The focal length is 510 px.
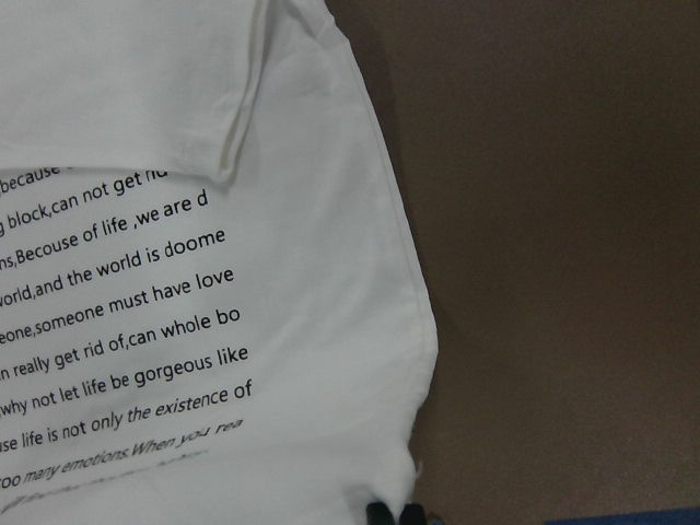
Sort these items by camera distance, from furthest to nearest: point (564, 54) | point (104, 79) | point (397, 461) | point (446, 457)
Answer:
point (104, 79) > point (446, 457) > point (564, 54) > point (397, 461)

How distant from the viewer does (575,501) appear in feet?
0.85

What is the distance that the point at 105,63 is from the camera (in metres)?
0.29

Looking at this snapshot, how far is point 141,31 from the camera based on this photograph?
28.6 centimetres

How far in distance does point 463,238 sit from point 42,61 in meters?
0.27

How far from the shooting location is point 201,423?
29.7 centimetres

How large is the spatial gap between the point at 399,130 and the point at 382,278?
0.08m

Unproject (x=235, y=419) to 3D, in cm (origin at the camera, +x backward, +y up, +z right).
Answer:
(-29.2, -9.2, -6.7)

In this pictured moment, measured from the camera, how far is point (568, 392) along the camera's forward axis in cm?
25.5

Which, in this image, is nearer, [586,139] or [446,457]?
[586,139]

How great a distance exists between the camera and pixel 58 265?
12.20 inches

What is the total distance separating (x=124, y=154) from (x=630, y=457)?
1.043 feet

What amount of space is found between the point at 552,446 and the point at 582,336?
5.9 centimetres

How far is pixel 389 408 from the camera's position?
0.24 meters

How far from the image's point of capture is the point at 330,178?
271 mm

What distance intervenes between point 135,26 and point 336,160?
0.463 feet

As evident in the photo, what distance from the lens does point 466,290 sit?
262mm

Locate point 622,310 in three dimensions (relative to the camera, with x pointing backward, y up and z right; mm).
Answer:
(-247, -24, 133)

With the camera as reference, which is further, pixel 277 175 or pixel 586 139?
pixel 277 175

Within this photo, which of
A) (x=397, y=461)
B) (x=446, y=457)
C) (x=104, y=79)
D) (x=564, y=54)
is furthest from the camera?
(x=104, y=79)

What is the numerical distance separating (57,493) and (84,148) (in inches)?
7.91

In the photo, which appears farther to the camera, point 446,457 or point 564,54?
point 446,457

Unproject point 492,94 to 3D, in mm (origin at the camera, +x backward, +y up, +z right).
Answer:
(-253, 83, 71)
